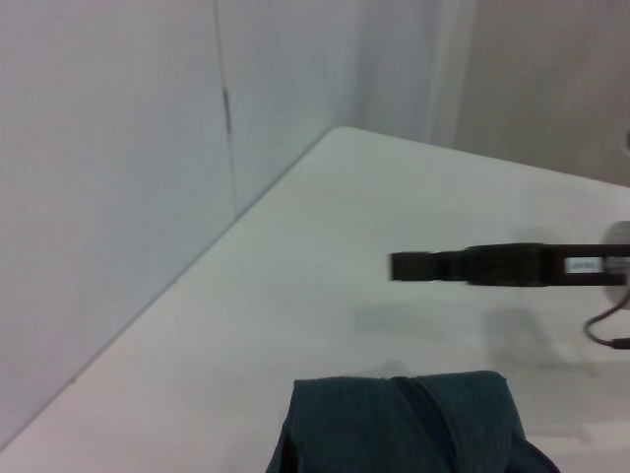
- What's the range from the camera to the spot at 240,304, in cm? A rough figure will do. Answer in a sentence.
- The spot at 240,304 appears at a camera distance of 54 centimeters.
- Which is farther away in this picture, the spot at 531,124 or the spot at 38,154? Answer in a sentence.
- Checking the spot at 531,124 against the spot at 38,154, the farther from the camera turns out to be the spot at 531,124.
- Is the spot at 148,33 less than 90 centimeters from the camera?
- Yep.
- Measure how far the spot at 38,154 and the spot at 531,124 are from each other. In cm, please. A rough figure will do. Answer in a sentence.
- The estimated distance from the spot at 531,124 to the spot at 38,154 is 120 centimeters.
- Work out how far the spot at 525,152 is from the camera's viewpoint. In cm, please. A rough figure will do. Answer in a sentence.
- From the lens, the spot at 525,152 is about 139 centimeters away.
- Taking 28 centimeters as the threshold, is the spot at 77,47 beyond it from the camera?
- Yep.
- Need depth of the spot at 399,358 from the camera. In cm, please. A rough figure will do. Answer in a sentence.
- The camera is separated from the spot at 399,358 by 50 centimeters.
- What's the straight distance from the spot at 399,358 over to the spot at 148,33, in cm? A rough figure will do. Answer in a sentence.
- The 3D distance between the spot at 399,358 and the spot at 148,33 comes to 31 centimeters.
